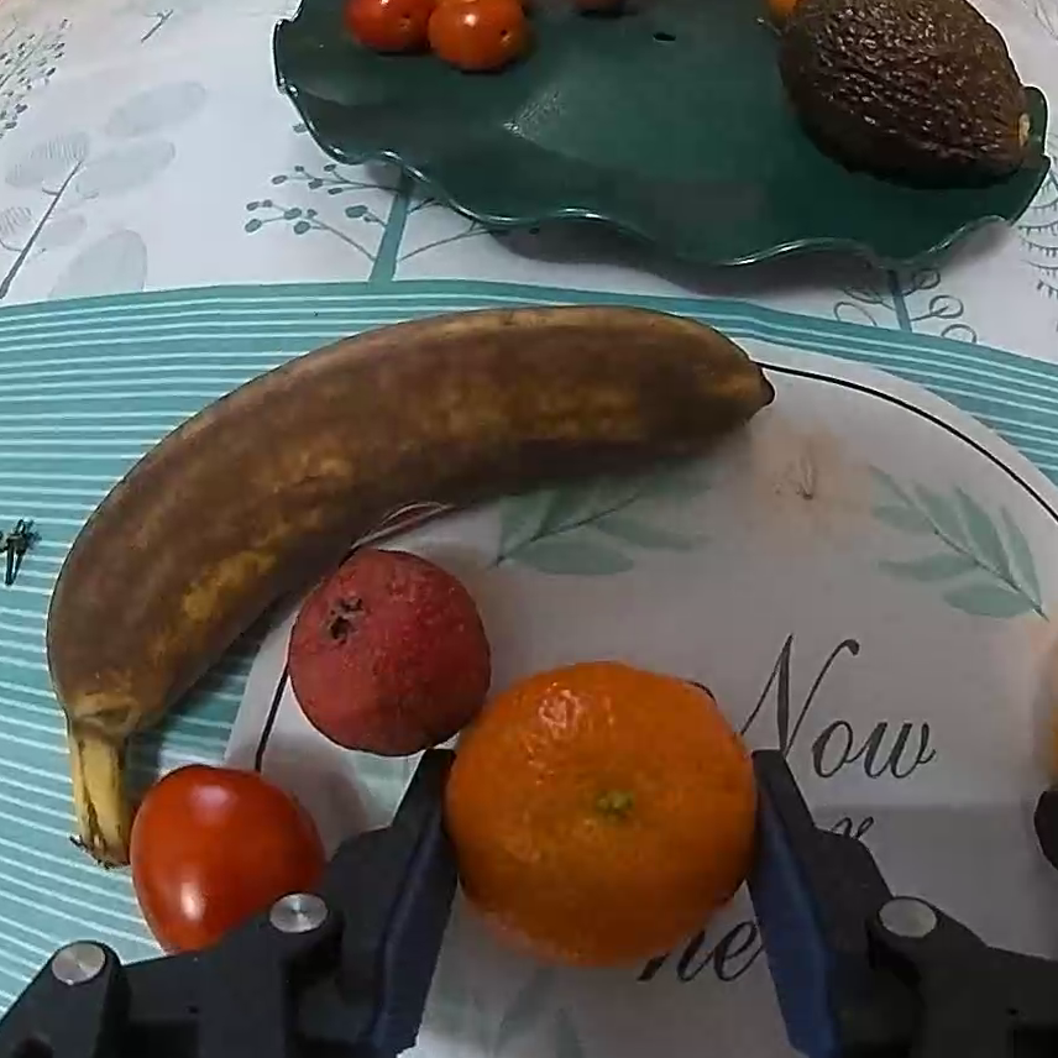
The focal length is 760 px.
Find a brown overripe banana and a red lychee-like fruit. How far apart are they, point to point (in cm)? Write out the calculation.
Brown overripe banana: pixel (375, 473), depth: about 11.8 cm
Red lychee-like fruit: pixel (388, 651), depth: about 10.8 cm
Difference across the image: about 2.8 cm
Depth difference = 11.8 - 10.8 = 1.0 cm
Straight-line distance = sqrt(difference across the image^2 + depth difference^2) = sqrt(2.8^2 + 1.0^2) = 3.0 cm
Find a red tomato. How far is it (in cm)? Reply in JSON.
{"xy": [220, 852], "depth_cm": 9.7}
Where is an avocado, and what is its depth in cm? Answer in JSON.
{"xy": [900, 72], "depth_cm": 14.2}
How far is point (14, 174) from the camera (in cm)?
18.5
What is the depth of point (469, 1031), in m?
0.113
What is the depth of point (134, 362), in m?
0.156
